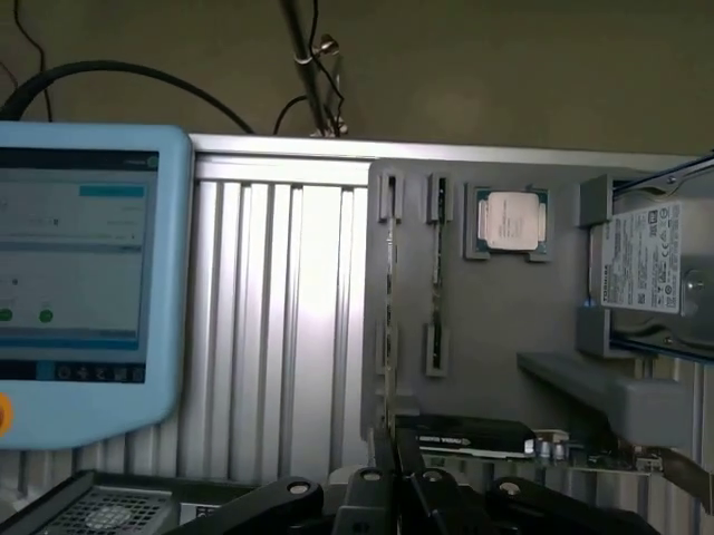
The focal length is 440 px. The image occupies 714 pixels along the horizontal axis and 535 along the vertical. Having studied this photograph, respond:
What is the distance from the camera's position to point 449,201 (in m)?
0.309

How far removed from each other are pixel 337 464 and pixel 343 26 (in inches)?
47.97

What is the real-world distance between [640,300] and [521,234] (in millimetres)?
88

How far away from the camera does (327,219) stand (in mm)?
344

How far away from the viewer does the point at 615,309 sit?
0.951ft

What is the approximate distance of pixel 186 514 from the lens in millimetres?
318

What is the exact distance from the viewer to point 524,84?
122.3 cm

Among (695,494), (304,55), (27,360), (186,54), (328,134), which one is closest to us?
(695,494)

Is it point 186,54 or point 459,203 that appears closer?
point 459,203

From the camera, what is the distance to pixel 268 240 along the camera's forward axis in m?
0.344

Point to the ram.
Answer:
(388, 290)

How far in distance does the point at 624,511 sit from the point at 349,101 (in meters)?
1.117

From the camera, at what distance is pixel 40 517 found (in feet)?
0.894

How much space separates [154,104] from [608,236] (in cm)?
124.5

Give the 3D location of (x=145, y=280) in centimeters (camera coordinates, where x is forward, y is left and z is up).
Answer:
(30.5, 14.7, -0.5)

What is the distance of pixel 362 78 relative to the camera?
121.4cm

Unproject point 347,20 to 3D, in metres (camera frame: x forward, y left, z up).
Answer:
(1.223, 0.024, 0.708)

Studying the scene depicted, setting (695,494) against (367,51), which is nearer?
(695,494)
